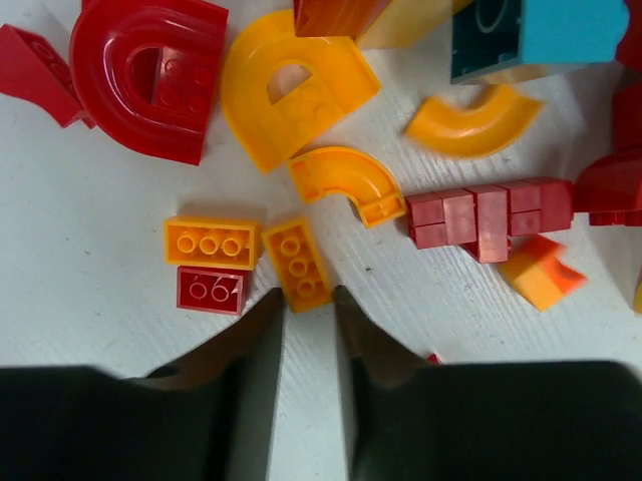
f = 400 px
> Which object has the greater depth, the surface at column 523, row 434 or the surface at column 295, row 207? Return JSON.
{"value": "surface at column 295, row 207"}
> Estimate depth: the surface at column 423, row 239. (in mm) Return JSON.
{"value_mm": 129}
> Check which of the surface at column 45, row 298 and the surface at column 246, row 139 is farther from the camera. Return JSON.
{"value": "surface at column 45, row 298"}
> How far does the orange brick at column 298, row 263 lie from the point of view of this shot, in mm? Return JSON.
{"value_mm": 143}
